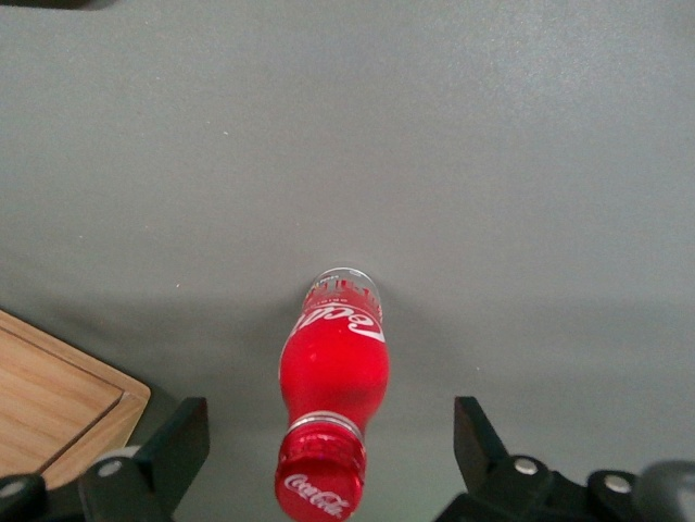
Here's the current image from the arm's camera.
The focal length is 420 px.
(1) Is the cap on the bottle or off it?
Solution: On the bottle
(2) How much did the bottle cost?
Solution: Can't tell from the photo
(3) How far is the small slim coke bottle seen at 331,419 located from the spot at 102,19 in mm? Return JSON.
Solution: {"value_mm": 288}
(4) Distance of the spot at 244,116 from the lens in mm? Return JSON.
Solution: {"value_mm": 278}
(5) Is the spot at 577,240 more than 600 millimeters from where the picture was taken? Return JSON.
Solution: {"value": false}
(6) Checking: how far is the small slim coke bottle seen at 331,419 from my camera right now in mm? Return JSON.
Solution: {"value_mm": 134}
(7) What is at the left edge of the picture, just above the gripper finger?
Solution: It is the corner of a light brown wooden object with a raised border.
